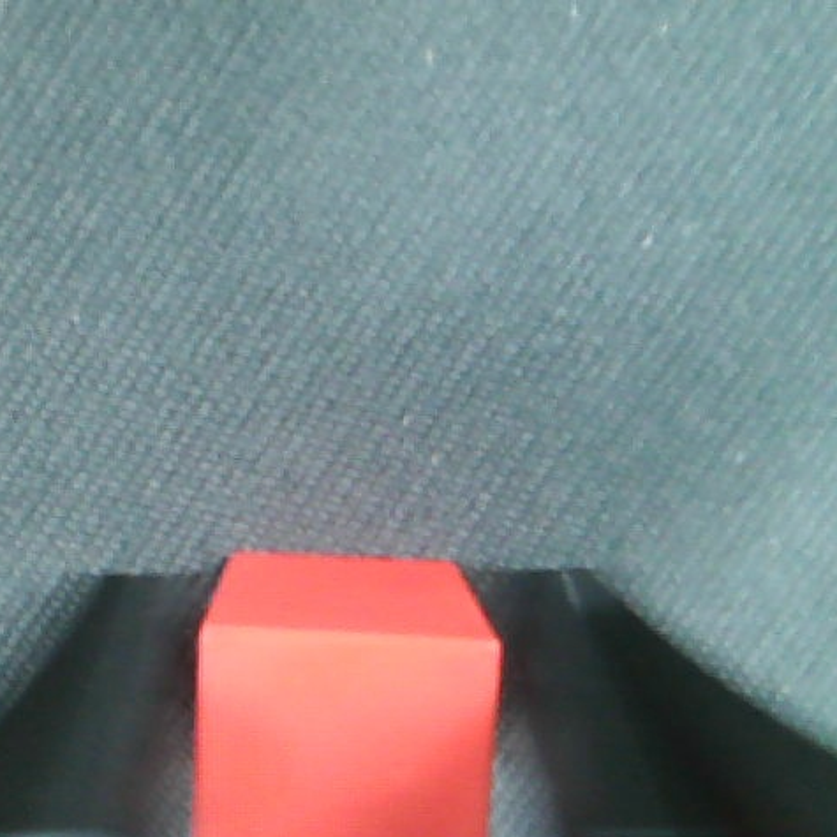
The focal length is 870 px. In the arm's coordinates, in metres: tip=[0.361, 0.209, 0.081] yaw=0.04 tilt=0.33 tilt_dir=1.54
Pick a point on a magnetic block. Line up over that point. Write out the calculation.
Magnetic block: at (351, 670)
Spot straight below the gripper: (332, 607)
Gap right in the image ≈ 0.001 m
Gap up in the image ≈ 0.002 m
Image right, in the arm's axes = (cos(yaw), sin(yaw)) = (cos(0.04), sin(0.04)) = (0.999, 0.040)
Image up, in the arm's axes = (-sin(yaw), cos(yaw)) = (-0.040, 0.999)
Move = gap right · image right + gap up · image up = 0.001 · (0.999, 0.040) + 0.002 · (-0.040, 0.999) = (0.001, 0.002) m
Target = tip + move = (0.361, 0.209) + (0.001, 0.002) = (0.362, 0.211) m
Length of the move = √(0.001² + 0.002²) = 0.002 m
Lined up before moving (within 0.02 m)? 0.002 < 0.02, so yes
